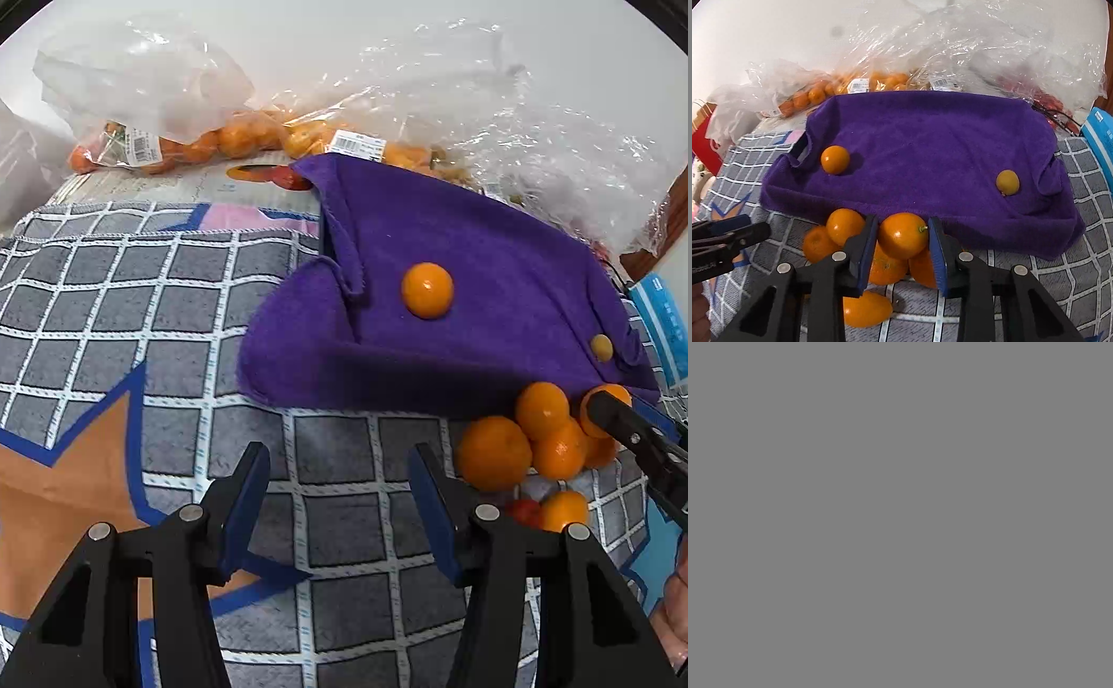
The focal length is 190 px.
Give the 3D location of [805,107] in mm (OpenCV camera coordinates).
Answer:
(-224, -146, 368)

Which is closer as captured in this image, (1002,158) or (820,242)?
(820,242)

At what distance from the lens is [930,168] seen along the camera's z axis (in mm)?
207

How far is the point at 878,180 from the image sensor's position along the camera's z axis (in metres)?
0.205

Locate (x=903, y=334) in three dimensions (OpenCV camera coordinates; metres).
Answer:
(0.001, 0.128, 0.104)

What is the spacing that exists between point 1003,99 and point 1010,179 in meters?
0.144

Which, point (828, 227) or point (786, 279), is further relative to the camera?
point (828, 227)

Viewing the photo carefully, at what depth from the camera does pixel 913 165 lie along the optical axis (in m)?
0.214

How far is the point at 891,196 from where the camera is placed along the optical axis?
0.190 metres

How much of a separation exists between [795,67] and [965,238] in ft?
1.368

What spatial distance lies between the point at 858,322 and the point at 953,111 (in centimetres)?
28.1

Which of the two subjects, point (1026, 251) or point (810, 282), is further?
point (1026, 251)

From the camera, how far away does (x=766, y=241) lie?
0.539 ft

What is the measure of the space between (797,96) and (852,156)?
259 millimetres

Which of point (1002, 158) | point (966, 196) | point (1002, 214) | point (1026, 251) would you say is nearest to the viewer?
point (1026, 251)

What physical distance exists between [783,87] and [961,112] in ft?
1.082

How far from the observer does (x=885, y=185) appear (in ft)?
0.653

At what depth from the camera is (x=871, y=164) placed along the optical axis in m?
0.222

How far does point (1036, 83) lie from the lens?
8.48 inches

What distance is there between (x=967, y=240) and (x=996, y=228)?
0.089 ft

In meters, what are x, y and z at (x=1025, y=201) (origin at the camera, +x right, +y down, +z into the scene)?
(0.128, 0.031, 0.161)

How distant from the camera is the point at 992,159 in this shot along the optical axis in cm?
20.5

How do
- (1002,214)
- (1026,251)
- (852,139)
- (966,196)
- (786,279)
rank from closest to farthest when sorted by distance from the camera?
(786,279), (1026,251), (1002,214), (966,196), (852,139)
